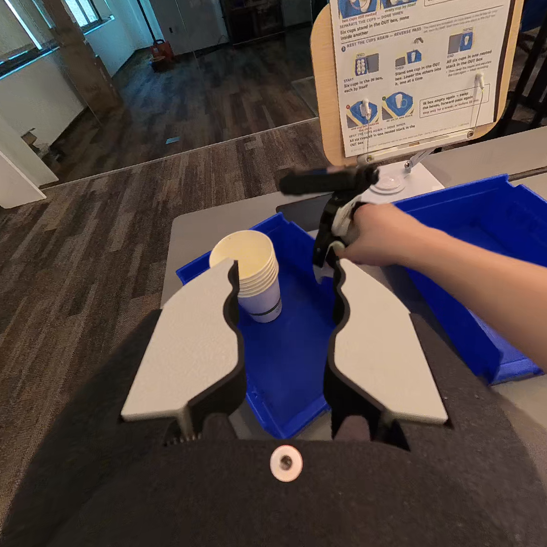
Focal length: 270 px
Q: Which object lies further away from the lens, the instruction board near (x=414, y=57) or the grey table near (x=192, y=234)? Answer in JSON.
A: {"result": "grey table"}
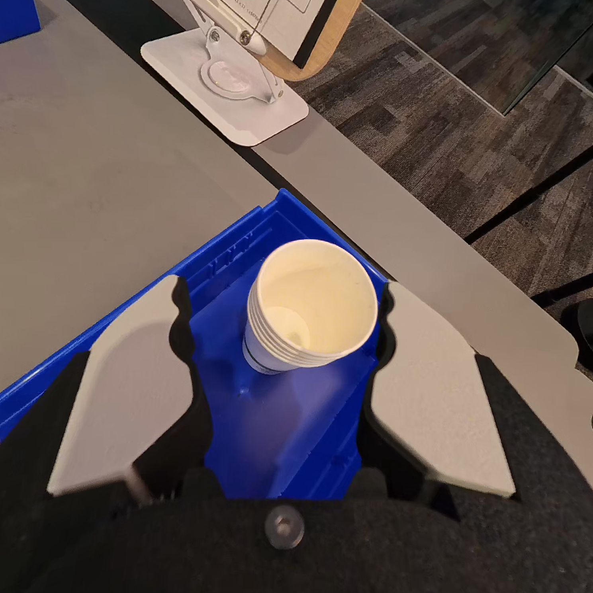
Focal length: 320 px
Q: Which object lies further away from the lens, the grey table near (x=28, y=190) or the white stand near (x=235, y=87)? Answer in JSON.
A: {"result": "white stand"}
